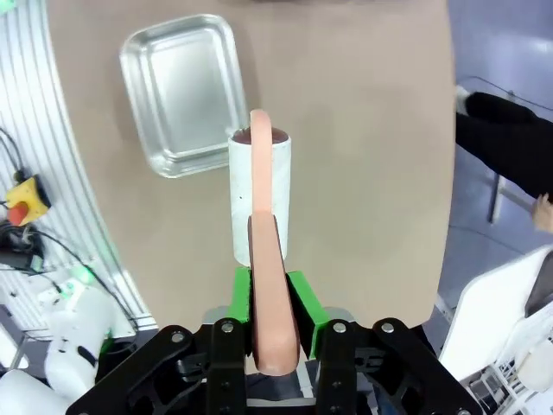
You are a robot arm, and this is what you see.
camera to the point at [75, 393] distance pls
43.0 centimetres
camera to the point at [187, 83] distance pls
37.2 centimetres
camera to the point at [137, 373] distance pls
8.1 centimetres
